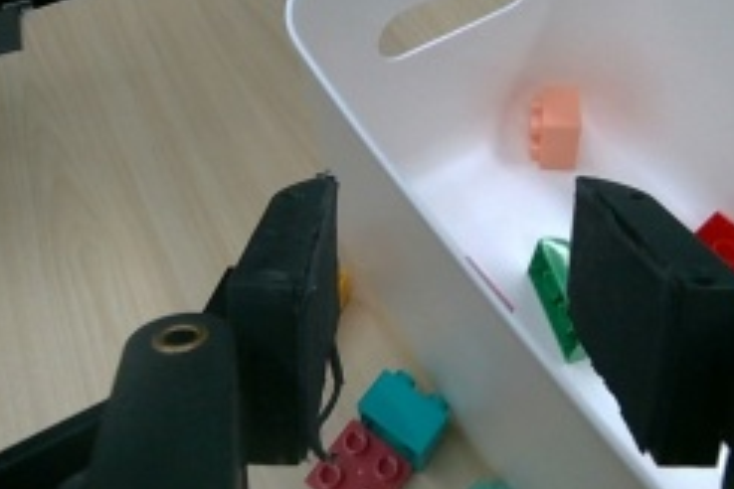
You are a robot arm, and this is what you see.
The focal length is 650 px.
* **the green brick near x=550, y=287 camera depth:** 29.5 cm
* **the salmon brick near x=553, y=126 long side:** 4.2 cm
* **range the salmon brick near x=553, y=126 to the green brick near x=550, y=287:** 8.2 cm
